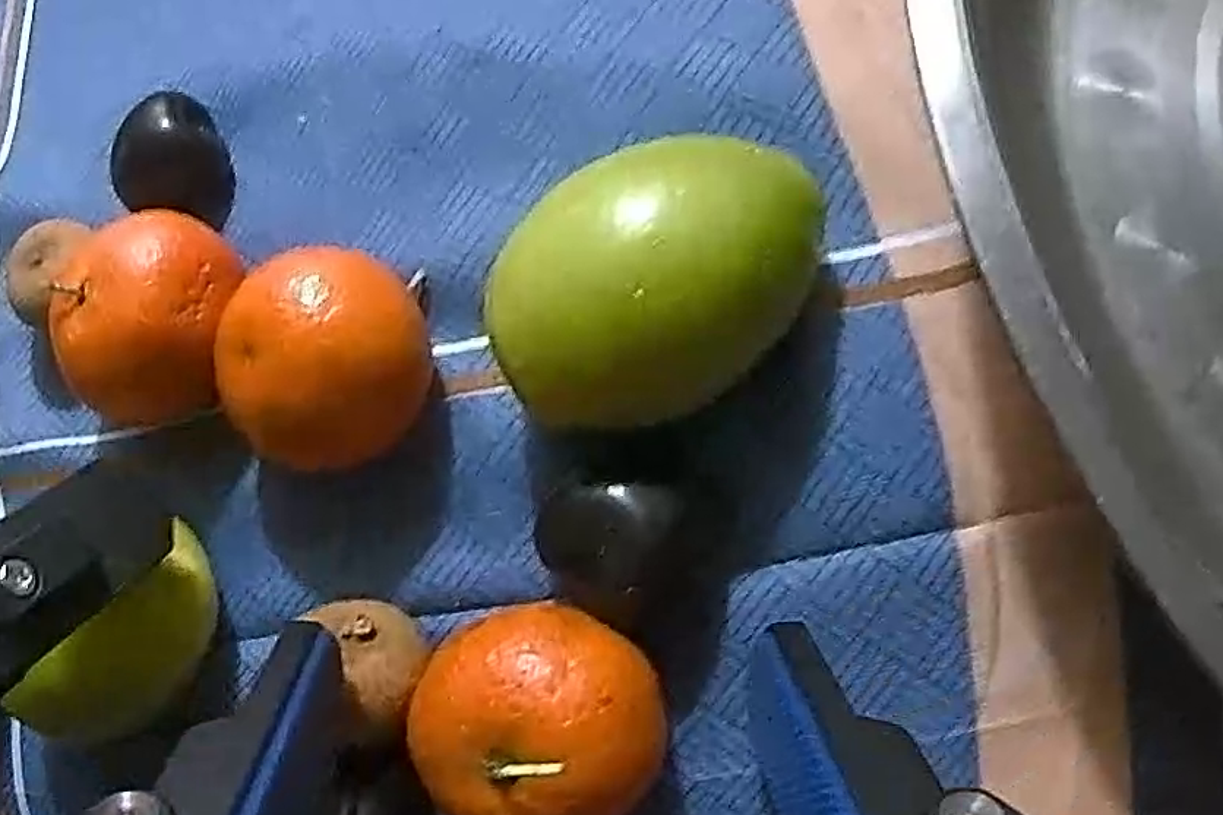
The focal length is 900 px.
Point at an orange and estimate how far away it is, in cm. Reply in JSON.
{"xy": [537, 717], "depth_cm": 11.4}
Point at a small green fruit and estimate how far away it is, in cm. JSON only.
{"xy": [122, 670], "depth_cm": 13.6}
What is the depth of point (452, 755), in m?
0.118
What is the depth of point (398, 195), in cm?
16.5
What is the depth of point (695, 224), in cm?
11.6
